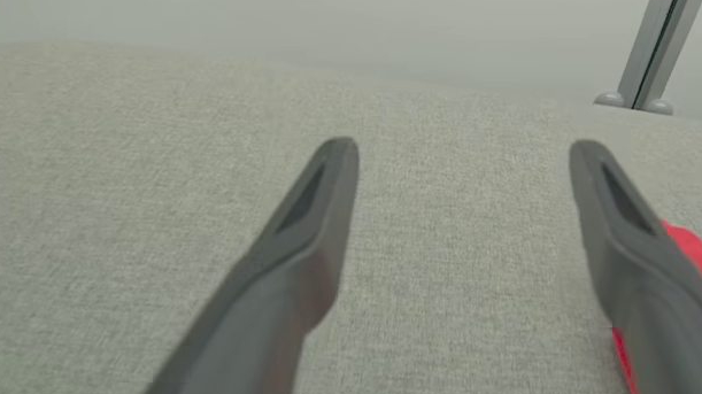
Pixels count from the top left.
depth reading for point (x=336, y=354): 236 millimetres.
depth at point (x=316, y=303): 86 millimetres.
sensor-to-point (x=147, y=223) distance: 291 millimetres.
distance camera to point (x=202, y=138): 350 millimetres.
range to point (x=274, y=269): 80 millimetres.
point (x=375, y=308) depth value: 252 millimetres.
